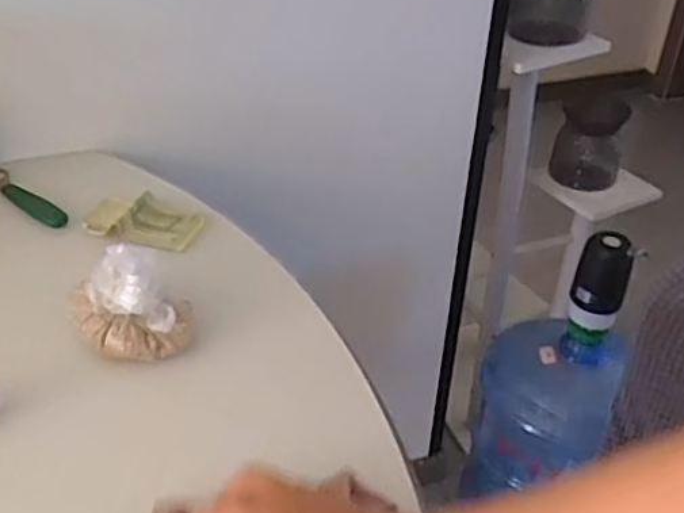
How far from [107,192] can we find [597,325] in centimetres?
65.2

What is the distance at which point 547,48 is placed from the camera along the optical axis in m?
0.96

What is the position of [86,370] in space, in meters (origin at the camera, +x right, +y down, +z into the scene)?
(-0.194, 0.086, 0.593)

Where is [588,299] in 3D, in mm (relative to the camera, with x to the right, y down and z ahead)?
(318, 56, 1036)

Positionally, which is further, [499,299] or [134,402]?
[499,299]

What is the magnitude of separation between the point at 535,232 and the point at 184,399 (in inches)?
31.86

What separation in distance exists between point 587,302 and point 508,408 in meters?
0.20

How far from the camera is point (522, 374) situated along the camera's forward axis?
1.14 m

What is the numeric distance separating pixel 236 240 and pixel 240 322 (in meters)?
0.11

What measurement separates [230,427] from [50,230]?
1.018 feet

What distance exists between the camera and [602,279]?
101.8 cm

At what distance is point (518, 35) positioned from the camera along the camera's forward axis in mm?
1053

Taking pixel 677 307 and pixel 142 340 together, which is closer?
pixel 142 340

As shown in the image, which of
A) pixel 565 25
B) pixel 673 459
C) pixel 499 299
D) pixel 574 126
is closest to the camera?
pixel 673 459

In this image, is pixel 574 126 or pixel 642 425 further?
pixel 574 126

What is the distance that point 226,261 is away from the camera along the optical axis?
694 millimetres

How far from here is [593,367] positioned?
1081 millimetres

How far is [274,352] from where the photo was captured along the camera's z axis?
59.9 cm

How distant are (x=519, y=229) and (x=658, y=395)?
0.51m

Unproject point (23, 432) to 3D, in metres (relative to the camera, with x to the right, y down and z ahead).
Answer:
(-0.222, 0.123, 0.547)

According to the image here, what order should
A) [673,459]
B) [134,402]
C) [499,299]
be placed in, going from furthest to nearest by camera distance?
[499,299] → [134,402] → [673,459]

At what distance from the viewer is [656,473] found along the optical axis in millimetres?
335

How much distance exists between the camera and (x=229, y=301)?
2.159ft
